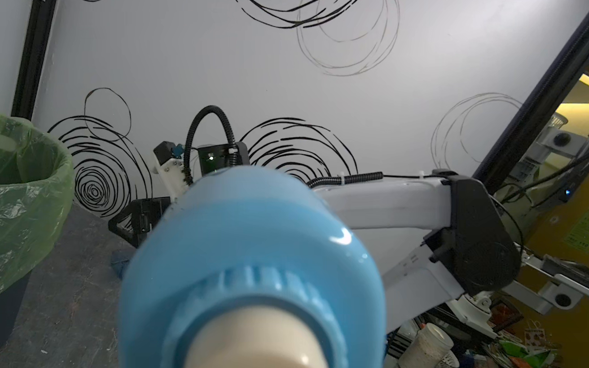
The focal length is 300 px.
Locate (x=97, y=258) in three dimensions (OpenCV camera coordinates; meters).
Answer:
(-0.393, 0.140, 0.542)

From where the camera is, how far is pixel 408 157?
28.08 inches

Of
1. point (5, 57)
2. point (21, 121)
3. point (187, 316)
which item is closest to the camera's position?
point (187, 316)

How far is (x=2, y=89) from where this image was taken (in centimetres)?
58.3

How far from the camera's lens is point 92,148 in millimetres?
680

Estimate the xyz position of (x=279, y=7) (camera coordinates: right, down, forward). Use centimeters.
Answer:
(-3.6, -33.7, 63.6)

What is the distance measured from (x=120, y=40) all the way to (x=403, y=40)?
0.602 meters

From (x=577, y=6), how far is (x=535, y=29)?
0.071m

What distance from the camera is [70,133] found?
0.670 metres

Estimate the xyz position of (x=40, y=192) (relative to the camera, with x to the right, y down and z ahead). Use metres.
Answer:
(-0.245, 0.008, 0.255)

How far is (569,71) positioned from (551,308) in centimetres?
44.6

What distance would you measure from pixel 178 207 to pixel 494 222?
15.14 inches

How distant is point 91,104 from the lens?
2.158 feet

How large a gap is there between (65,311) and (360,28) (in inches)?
28.50

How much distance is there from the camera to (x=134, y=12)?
0.623 m

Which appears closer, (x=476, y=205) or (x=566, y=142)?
(x=476, y=205)

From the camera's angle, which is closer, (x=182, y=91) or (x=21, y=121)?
(x=21, y=121)

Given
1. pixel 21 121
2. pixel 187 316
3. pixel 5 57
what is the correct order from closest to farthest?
pixel 187 316, pixel 21 121, pixel 5 57

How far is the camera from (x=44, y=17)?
23.47 inches

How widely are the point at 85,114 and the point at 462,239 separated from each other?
0.778 meters

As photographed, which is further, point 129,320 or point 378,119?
point 378,119

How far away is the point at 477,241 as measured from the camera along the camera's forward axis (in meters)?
0.369

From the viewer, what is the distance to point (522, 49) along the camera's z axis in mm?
678
